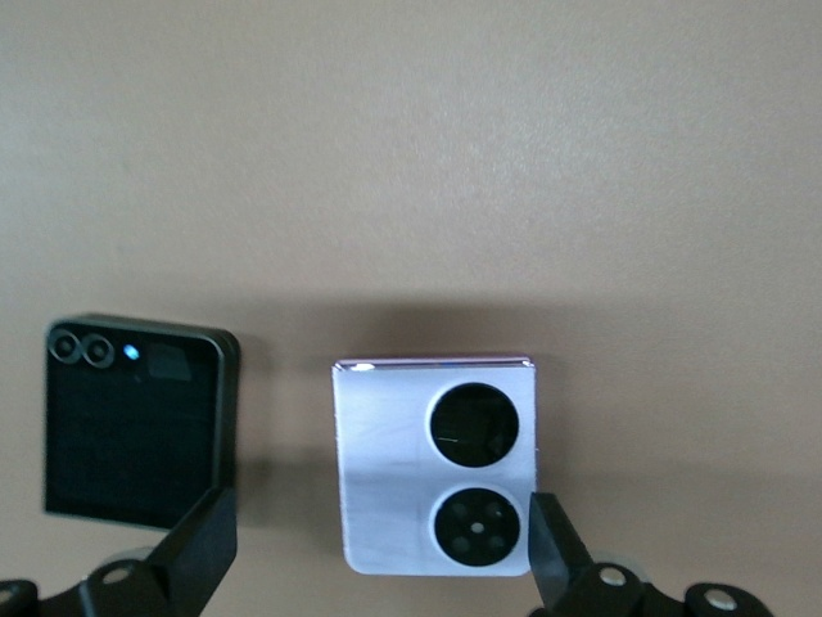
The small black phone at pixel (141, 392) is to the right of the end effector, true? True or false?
false
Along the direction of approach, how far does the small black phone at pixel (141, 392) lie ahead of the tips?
3.1 cm more.
